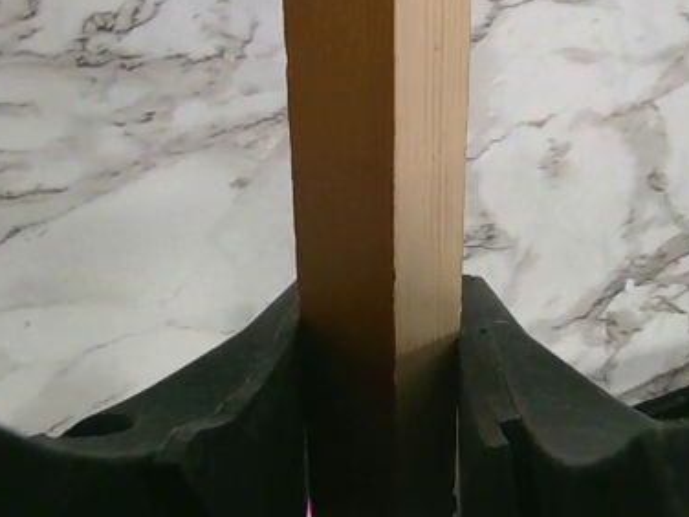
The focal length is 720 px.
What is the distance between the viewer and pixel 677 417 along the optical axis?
0.383m

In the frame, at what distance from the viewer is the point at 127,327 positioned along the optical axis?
0.242 metres

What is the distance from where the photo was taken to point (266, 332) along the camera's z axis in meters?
0.110

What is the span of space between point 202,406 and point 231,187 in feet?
0.519

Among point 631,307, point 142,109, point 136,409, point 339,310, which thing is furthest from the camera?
point 631,307

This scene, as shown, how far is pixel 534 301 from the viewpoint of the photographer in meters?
0.307

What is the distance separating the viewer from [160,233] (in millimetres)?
234

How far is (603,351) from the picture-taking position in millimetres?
337

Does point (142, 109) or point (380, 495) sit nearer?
point (380, 495)

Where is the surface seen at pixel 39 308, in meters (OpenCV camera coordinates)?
(-0.092, 0.015, 0.229)

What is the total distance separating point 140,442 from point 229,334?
0.614 ft

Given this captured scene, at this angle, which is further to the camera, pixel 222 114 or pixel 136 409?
pixel 222 114

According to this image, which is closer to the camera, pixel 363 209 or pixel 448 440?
pixel 363 209

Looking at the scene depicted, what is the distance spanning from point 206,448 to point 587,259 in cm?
27.2

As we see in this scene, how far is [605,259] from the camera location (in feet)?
1.029

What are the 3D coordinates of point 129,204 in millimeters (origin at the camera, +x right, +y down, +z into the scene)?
(-65, -17, 226)

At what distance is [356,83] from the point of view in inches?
3.60

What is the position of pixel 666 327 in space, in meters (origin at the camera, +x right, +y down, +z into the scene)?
(0.162, 0.035, 0.349)

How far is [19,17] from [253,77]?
0.214ft

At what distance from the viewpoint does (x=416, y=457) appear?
0.116 meters

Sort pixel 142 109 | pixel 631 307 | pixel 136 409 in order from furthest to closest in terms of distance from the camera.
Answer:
1. pixel 631 307
2. pixel 142 109
3. pixel 136 409

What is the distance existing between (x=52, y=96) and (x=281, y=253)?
87mm

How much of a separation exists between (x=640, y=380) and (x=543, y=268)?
0.104 m
